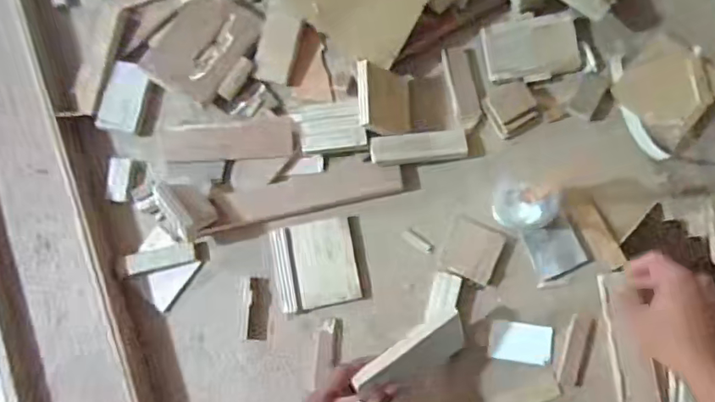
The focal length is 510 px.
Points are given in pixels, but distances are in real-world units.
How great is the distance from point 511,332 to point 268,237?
1.078 feet

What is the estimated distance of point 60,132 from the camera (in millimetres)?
724

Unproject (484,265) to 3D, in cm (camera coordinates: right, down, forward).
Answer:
(16.0, 8.0, 62.4)

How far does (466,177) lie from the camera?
0.654 meters

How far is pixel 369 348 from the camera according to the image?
25.00 inches

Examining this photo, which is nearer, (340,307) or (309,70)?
(340,307)

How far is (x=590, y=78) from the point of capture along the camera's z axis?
651 mm

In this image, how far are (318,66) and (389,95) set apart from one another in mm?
116

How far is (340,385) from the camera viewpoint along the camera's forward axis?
52.4cm

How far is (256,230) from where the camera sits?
67.2 centimetres

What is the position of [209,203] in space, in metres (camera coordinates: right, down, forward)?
(-0.187, 0.004, 0.667)

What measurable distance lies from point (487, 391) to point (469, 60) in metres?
0.428

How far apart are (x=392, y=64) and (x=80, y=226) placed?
451 mm

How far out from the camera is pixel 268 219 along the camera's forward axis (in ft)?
2.218

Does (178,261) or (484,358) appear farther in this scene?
(178,261)

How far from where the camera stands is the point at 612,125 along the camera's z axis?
25.67 inches

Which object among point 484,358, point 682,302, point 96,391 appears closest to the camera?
point 682,302

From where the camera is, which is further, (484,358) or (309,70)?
(309,70)

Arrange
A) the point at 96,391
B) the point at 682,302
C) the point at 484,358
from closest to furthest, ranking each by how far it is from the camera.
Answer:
the point at 682,302 → the point at 484,358 → the point at 96,391

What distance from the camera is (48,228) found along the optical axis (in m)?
0.729

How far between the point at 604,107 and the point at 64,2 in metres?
0.777

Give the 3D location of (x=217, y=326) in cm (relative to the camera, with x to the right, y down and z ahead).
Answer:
(-18.0, 16.4, 66.6)

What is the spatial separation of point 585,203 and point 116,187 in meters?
0.616
